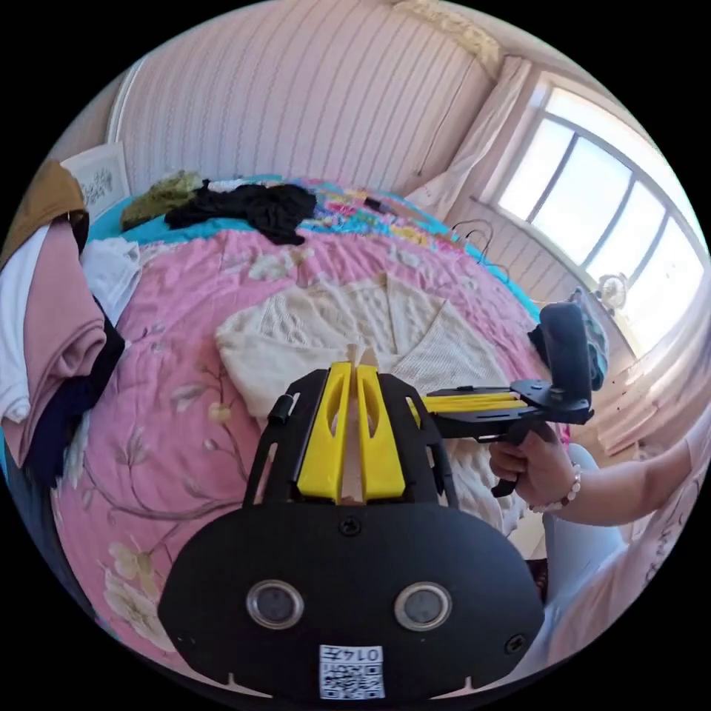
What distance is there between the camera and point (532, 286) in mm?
1097

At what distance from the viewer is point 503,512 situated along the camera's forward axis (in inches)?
7.73

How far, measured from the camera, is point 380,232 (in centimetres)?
63.4

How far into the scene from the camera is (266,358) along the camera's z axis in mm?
212

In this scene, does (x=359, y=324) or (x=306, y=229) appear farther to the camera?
(x=306, y=229)

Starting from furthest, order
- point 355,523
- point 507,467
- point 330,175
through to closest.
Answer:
point 330,175 → point 507,467 → point 355,523

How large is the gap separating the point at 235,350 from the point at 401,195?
1.793m

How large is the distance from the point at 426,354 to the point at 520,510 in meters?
0.303

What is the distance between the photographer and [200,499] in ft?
0.411

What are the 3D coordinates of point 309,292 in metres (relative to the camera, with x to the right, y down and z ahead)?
(-0.085, -0.116, 0.339)

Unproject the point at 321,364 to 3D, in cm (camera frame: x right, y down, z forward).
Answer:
(-4.6, 0.4, 25.3)

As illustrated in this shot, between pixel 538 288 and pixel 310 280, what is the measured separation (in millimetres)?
1547

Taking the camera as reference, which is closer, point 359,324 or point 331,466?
point 331,466

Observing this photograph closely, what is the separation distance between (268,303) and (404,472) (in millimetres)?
294

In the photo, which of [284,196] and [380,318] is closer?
[380,318]

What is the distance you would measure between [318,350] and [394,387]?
18.0cm

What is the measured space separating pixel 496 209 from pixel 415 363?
69.79 inches

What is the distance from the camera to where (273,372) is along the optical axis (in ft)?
0.684

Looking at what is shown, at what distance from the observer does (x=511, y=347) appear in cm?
43.6

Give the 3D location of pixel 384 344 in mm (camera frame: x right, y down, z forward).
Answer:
(40, -27, 330)

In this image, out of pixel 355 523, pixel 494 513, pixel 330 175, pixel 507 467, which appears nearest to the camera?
pixel 355 523

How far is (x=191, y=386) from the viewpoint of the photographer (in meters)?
0.183

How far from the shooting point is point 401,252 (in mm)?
531
